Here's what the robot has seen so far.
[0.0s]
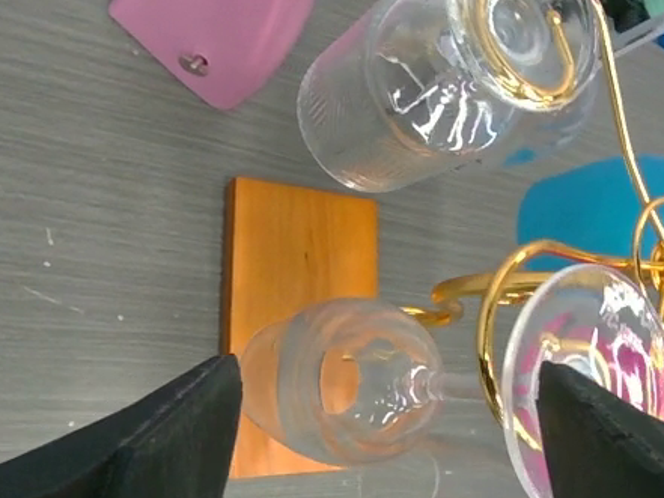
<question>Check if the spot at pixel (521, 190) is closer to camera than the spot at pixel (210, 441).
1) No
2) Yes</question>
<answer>1) No</answer>
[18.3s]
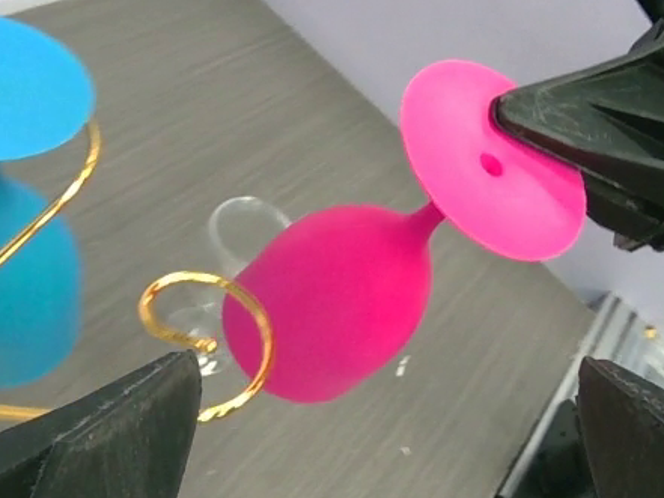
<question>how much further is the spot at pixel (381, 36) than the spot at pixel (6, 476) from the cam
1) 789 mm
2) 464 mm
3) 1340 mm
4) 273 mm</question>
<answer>1) 789 mm</answer>
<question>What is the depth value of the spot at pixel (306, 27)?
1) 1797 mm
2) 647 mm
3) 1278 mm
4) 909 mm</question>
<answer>4) 909 mm</answer>
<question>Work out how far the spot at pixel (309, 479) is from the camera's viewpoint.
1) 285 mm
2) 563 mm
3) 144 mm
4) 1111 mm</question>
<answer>2) 563 mm</answer>
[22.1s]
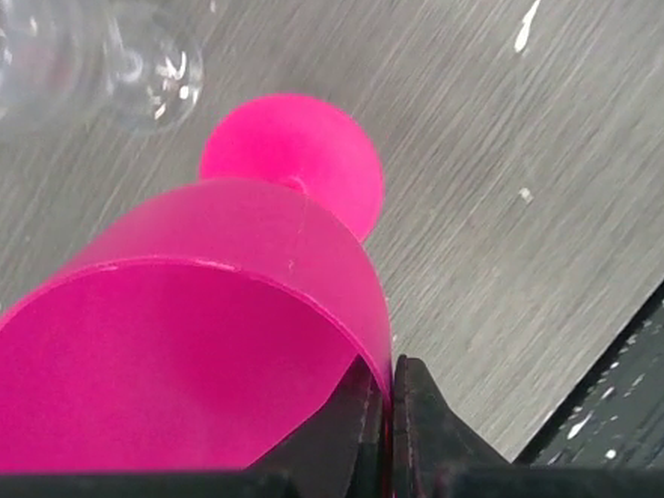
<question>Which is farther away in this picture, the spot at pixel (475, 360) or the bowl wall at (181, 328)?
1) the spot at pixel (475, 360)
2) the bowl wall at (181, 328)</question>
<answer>1) the spot at pixel (475, 360)</answer>
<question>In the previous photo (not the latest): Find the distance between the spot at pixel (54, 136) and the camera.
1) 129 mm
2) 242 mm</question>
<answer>2) 242 mm</answer>
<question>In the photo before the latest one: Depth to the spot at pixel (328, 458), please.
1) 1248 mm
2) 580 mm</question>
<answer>2) 580 mm</answer>
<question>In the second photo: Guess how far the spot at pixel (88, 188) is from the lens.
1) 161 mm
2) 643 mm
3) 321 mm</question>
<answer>2) 643 mm</answer>
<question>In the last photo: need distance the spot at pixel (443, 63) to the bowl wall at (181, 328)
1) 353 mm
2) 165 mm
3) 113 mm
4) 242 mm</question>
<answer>4) 242 mm</answer>
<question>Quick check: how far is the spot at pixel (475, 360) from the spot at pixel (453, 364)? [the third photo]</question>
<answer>13 mm</answer>
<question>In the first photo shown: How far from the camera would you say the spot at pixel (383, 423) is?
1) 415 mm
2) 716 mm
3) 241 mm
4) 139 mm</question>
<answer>3) 241 mm</answer>
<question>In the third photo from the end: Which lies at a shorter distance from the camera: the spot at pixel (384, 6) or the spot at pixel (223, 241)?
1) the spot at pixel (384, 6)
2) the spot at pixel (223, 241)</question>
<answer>1) the spot at pixel (384, 6)</answer>
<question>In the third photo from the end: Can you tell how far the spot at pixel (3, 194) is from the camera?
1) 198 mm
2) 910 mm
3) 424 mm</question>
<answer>3) 424 mm</answer>
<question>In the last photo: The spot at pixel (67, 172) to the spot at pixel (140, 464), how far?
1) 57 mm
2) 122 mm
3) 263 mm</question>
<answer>3) 263 mm</answer>
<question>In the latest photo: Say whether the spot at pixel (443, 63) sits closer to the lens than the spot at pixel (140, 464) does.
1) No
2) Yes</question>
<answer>1) No</answer>
